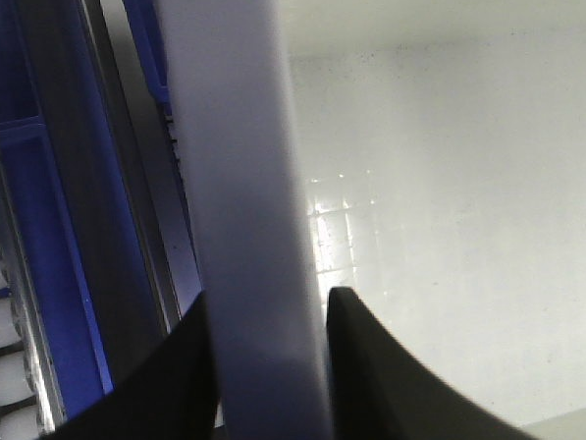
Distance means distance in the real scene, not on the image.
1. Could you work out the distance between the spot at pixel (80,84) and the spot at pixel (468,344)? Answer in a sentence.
It comes to 11.4 inches.
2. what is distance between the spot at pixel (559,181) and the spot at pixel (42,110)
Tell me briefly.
Roughly 13.0 inches.
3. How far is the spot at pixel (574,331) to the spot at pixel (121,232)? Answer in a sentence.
I get 11.6 inches.
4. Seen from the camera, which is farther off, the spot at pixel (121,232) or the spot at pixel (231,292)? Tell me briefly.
The spot at pixel (121,232).
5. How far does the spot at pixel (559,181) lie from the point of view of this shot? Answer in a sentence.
I'd say 12.6 inches.
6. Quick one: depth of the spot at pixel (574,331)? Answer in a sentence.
The depth is 12.8 inches.
